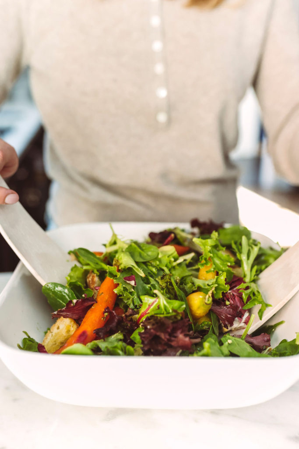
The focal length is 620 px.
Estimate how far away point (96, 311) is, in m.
0.58
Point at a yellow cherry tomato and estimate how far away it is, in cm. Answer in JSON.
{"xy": [198, 304], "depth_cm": 58.7}
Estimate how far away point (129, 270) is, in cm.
62.6
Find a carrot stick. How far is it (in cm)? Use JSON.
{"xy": [93, 315], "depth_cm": 57.3}
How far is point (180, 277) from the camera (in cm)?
63.2
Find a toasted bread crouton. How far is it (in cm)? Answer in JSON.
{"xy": [59, 334], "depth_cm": 57.1}
